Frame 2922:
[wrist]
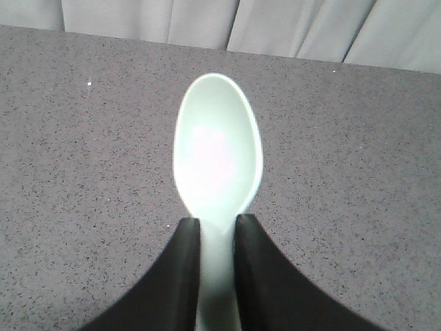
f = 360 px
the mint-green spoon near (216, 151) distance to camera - 12.6 cm.
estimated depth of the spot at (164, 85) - 54.8 cm.
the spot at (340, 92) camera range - 62.2 cm.
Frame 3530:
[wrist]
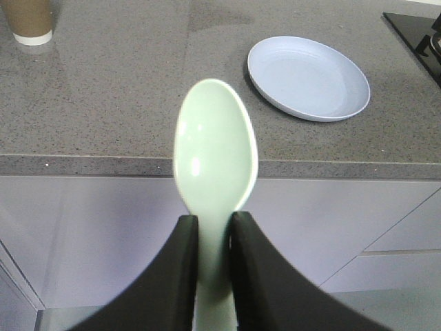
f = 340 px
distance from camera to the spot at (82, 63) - 56.4 cm.
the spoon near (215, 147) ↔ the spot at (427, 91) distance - 72.2 cm.
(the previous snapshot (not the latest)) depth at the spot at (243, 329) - 10.5 cm.
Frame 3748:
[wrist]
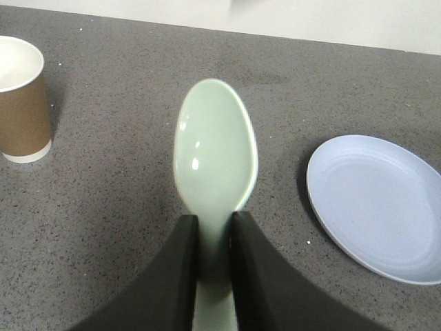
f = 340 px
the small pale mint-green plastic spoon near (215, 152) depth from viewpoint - 12.7 cm.
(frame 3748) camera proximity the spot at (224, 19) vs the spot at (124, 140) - The spot at (124, 140).
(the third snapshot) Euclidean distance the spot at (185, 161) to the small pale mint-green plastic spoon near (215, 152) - 1.2 cm.
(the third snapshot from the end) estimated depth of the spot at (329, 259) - 42.1 cm.
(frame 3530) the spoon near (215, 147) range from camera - 12.7 cm.
